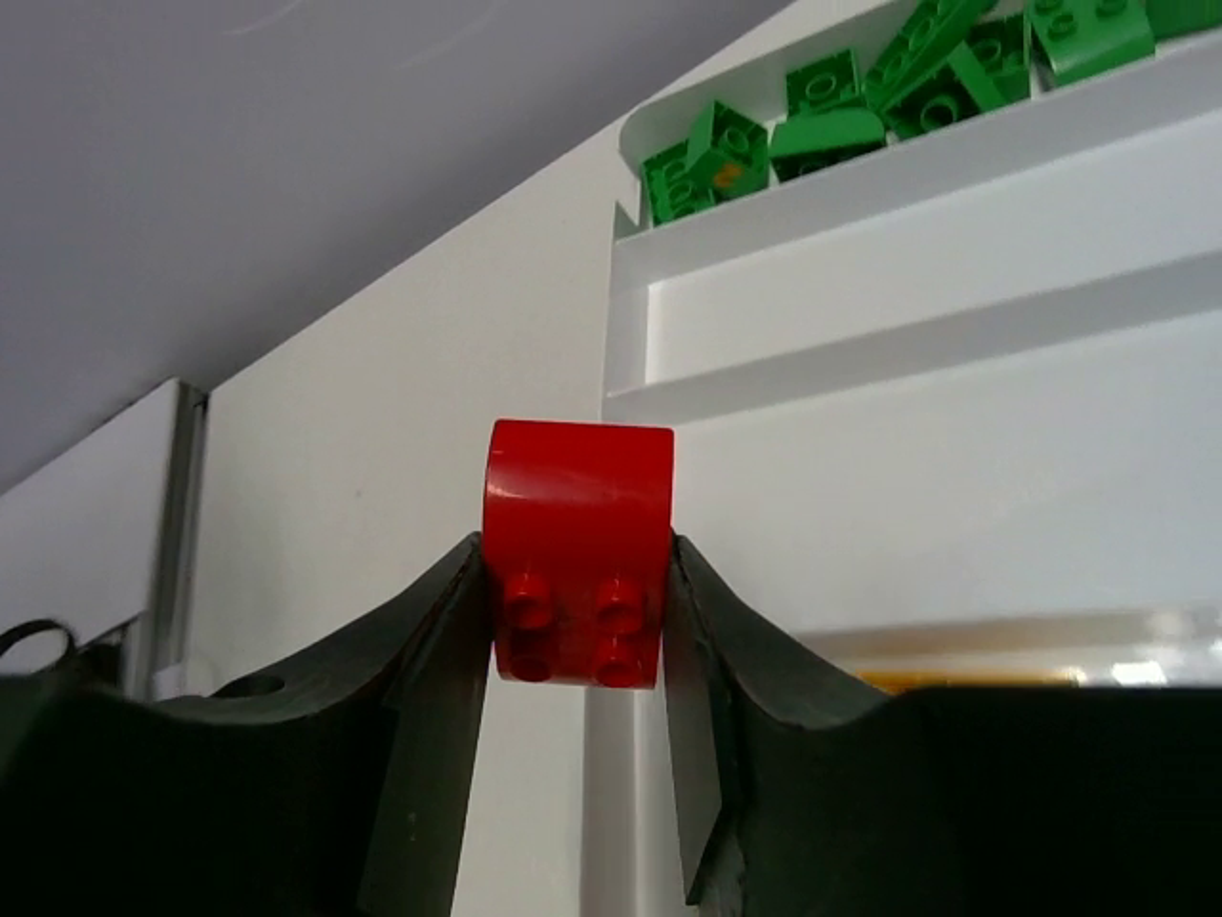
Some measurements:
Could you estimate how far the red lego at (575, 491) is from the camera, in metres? 0.123 metres.
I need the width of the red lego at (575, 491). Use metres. 0.031 metres.
